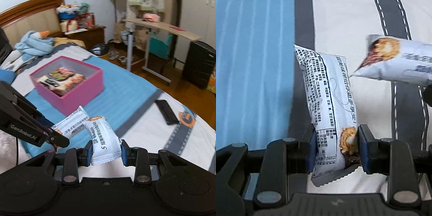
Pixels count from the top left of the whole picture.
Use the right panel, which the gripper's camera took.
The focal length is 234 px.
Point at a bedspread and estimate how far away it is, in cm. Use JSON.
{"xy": [239, 69], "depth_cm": 32.2}
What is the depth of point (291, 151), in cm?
10.6
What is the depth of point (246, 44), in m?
0.340
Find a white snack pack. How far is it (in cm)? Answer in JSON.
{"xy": [330, 101], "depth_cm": 15.1}
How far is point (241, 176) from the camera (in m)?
0.075
